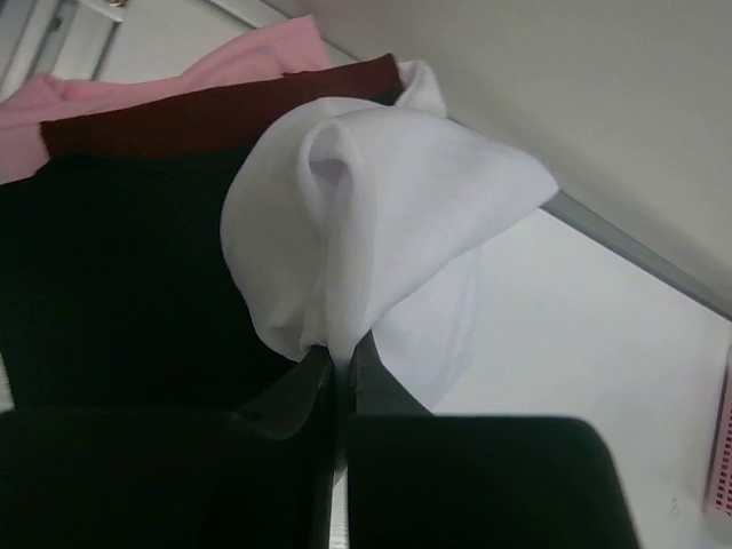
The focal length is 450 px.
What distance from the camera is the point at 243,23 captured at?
0.314 m

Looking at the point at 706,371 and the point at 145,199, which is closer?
the point at 145,199

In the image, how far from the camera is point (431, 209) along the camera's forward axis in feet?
0.567

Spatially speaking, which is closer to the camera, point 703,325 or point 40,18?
point 40,18

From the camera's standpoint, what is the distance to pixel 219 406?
0.695 ft

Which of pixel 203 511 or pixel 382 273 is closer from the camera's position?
pixel 203 511

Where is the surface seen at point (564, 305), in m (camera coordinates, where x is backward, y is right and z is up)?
(-0.497, 0.221, -0.030)

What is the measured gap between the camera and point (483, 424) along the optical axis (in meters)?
0.034

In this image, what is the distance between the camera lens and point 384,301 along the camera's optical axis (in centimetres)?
14.8

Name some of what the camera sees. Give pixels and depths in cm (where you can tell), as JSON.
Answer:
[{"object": "black shirt", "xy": [114, 286]}, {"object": "white shirt", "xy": [378, 206]}, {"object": "dark red shirt", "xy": [217, 109], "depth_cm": 24.2}]

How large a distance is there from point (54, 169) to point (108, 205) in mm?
27

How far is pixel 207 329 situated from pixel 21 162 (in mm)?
116

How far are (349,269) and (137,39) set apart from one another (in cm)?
24.8

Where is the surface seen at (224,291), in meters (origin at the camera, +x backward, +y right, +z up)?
(-0.206, -0.065, -0.006)

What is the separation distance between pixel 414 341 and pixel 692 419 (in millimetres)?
666

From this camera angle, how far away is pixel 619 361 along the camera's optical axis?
1.824ft

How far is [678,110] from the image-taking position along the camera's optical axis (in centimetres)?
31.7

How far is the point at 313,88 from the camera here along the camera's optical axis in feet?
0.847
